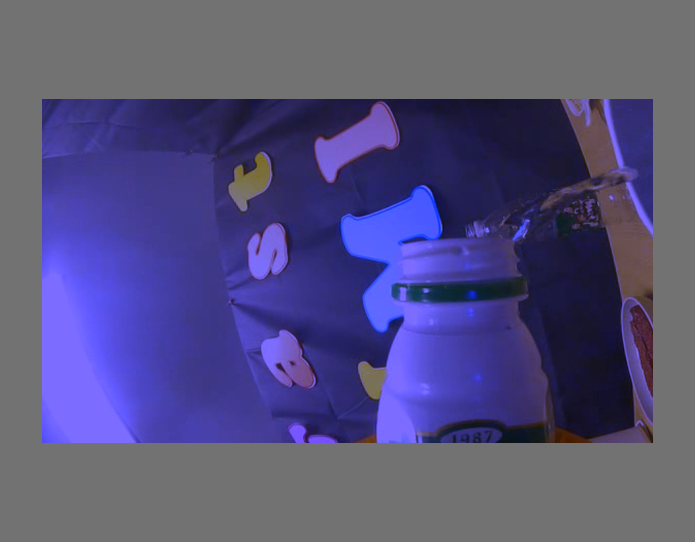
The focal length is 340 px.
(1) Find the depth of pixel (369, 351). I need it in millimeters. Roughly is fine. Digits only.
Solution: 959
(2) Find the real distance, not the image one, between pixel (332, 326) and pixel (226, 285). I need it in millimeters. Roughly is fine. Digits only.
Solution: 623
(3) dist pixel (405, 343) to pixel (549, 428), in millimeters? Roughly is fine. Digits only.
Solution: 54
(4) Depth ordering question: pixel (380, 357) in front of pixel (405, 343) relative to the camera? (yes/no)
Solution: no
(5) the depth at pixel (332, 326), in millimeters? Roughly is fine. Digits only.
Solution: 1040
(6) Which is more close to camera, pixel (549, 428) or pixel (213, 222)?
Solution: pixel (549, 428)
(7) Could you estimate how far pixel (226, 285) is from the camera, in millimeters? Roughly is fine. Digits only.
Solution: 1408
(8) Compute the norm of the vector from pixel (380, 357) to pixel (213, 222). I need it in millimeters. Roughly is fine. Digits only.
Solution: 1099
